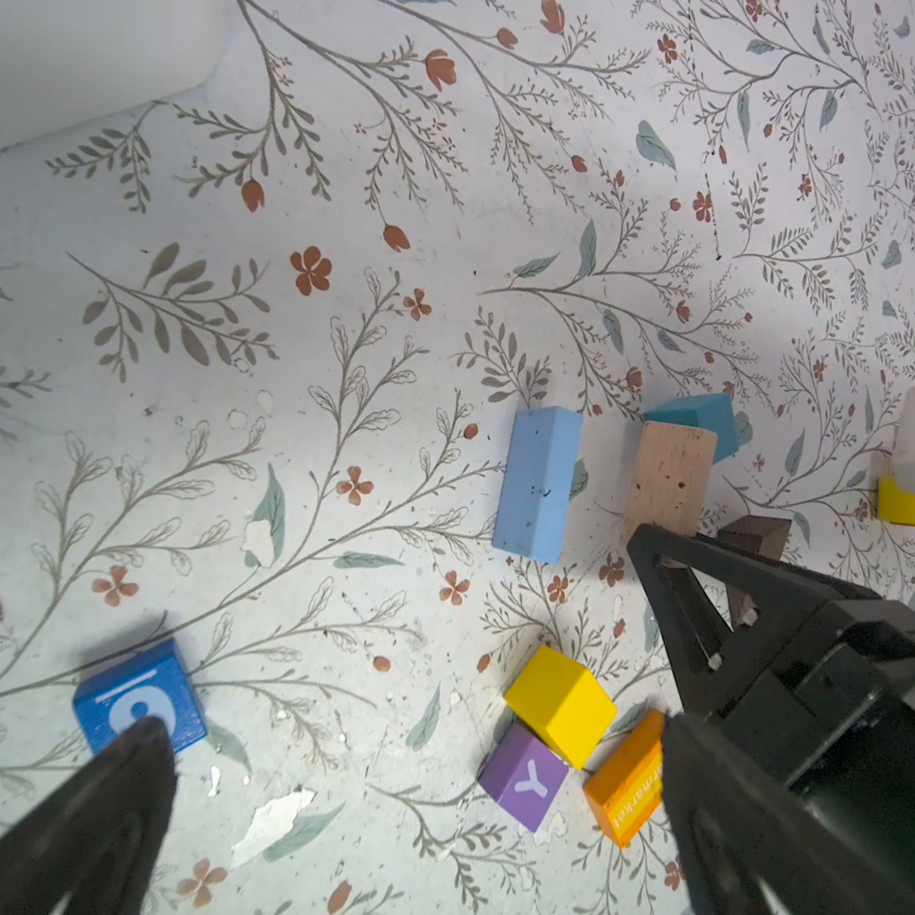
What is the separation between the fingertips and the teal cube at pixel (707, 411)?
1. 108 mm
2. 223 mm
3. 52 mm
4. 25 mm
2
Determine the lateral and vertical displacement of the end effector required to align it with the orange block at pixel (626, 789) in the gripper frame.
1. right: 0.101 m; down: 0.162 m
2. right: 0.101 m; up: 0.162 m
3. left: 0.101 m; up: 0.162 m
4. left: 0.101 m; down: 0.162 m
1
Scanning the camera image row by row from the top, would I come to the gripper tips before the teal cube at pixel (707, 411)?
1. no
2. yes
1
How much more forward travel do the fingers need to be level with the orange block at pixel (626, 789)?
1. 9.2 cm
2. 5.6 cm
1
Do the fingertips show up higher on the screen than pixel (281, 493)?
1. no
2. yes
1
